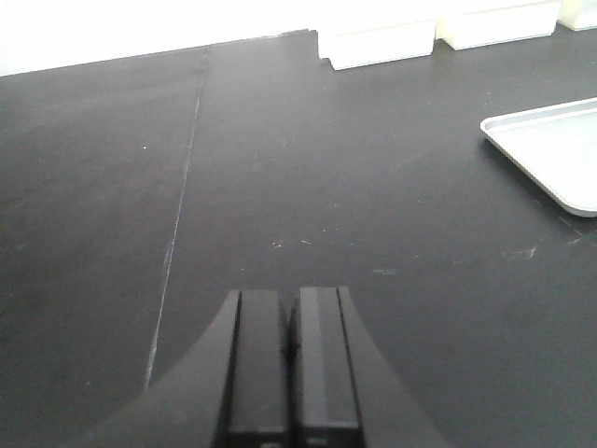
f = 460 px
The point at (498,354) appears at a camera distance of 23.5 cm.
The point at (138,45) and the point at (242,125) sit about 36.6 cm from each other.
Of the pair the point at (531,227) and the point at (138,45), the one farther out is the point at (138,45).
